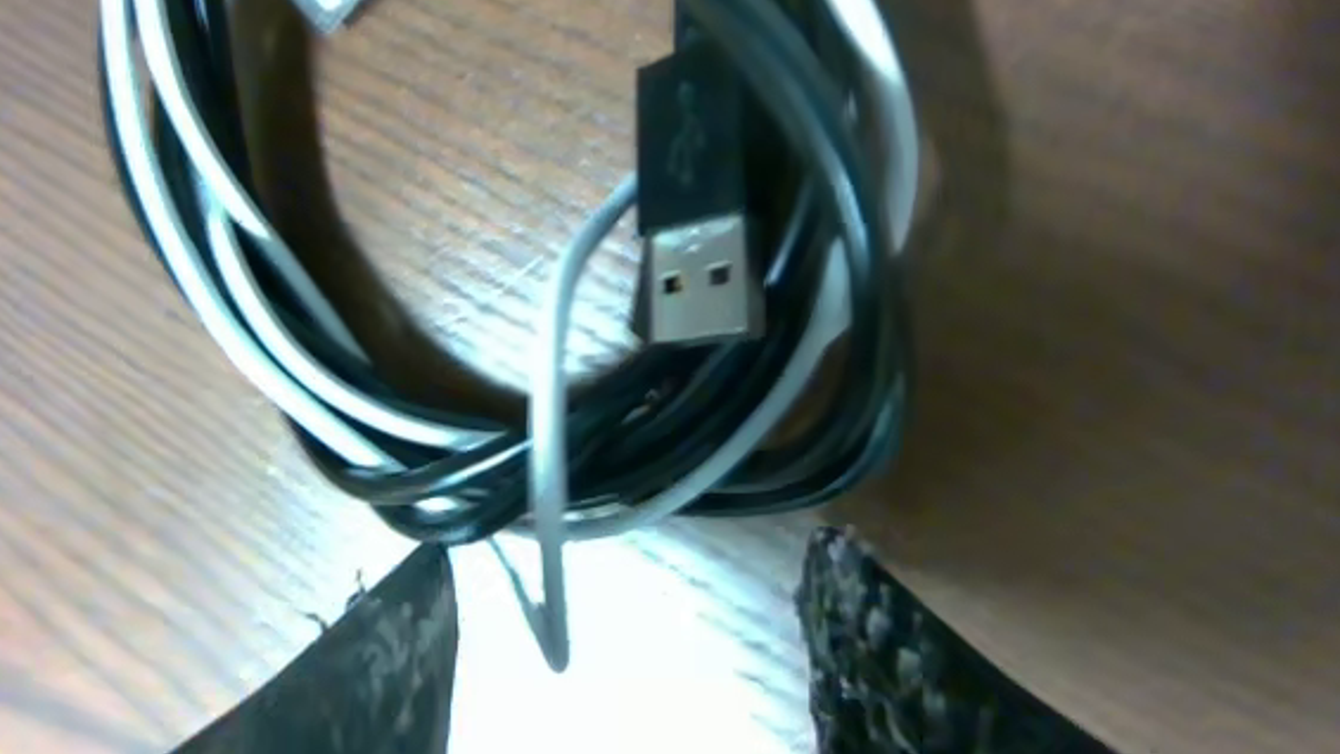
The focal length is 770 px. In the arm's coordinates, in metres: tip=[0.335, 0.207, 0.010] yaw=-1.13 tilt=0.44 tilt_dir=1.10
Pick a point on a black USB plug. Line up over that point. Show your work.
Black USB plug: pixel (700, 307)
Going straight down, the gripper lands at: (651, 564)
Offset right in the image: about 0.011 m
Offset up in the image: about 0.039 m
Image right, in the arm's axes = (cos(yaw), sin(yaw)) = (cos(-1.13), sin(-1.13)) = (0.427, -0.904)
Image up, in the arm's axes = (-sin(yaw), cos(yaw)) = (0.904, 0.427)
Move = offset right * image right + offset up * image up = 0.011 * (0.427, -0.904) + 0.039 * (0.904, 0.427) = (0.040, 0.007) m
New position = tip + move = (0.335, 0.207) + (0.040, 0.007) = (0.375, 0.214) m
Distance to move = sqrt(0.040^2 + 0.007^2) = 0.041 m
Already lined up (within 0.02 m)? 0.041 >= 0.02, so no
